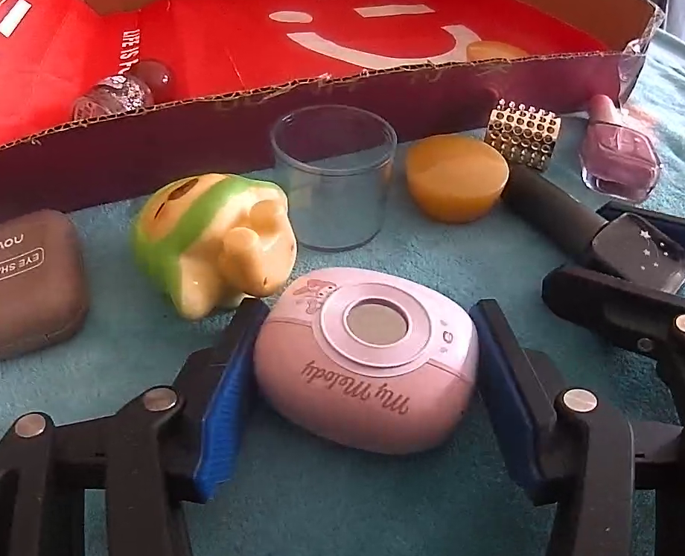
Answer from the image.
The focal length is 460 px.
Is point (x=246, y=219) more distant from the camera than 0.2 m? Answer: no
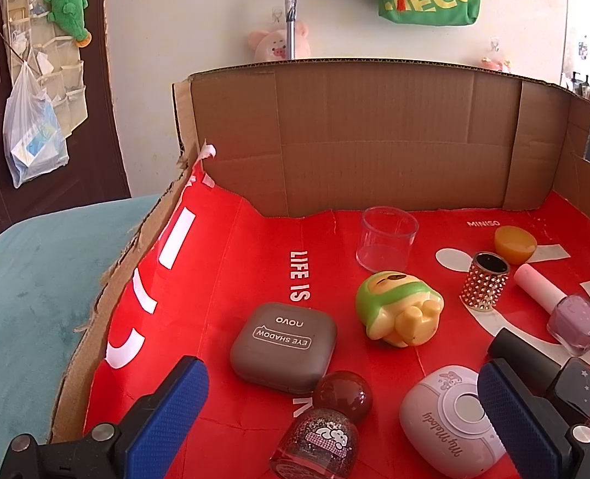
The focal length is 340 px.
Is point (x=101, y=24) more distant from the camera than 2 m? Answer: no
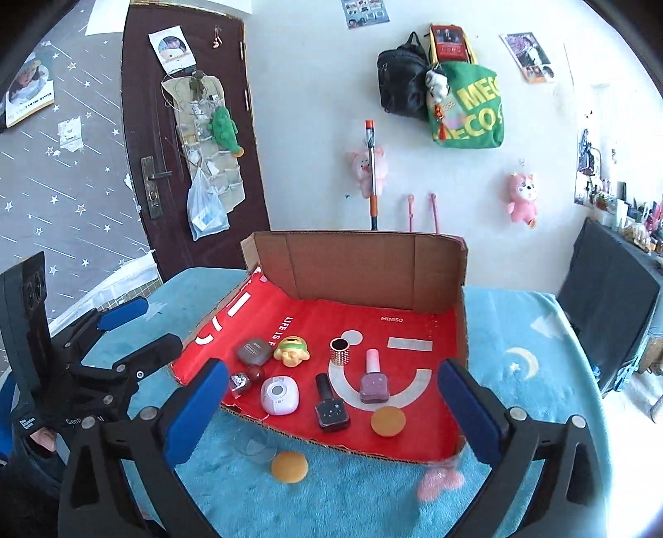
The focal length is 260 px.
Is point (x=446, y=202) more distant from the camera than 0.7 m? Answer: yes
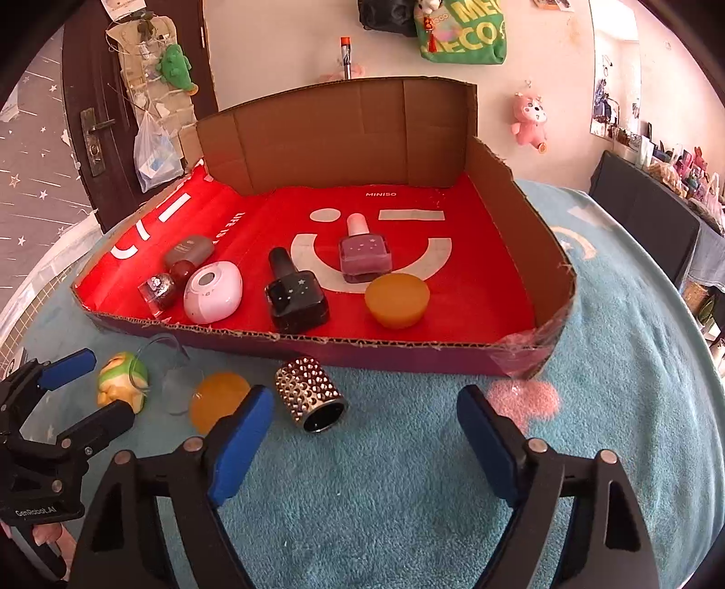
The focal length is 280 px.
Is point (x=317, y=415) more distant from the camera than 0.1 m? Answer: yes
